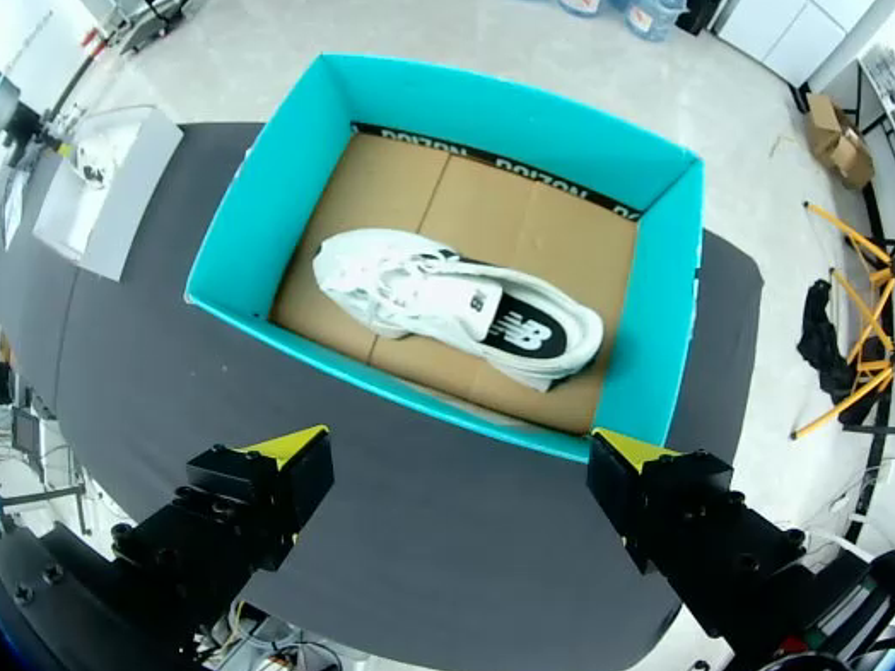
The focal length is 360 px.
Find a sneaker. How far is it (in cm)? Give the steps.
Position in the image: (400, 284)
Edges: (442, 341), (472, 260)
Span in the image = √((472 − 442)² + (341 − 260)²) = 86 px
Real span ≈ 7.3 cm
Depth = focal length × real span ÷ span in the image = 360 × 7.3 ÷ 86 = 30.6 cm
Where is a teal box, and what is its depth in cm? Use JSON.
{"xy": [525, 125], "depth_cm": 32.9}
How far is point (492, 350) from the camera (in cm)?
29.7
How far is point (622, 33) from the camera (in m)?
1.456
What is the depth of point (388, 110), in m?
0.369
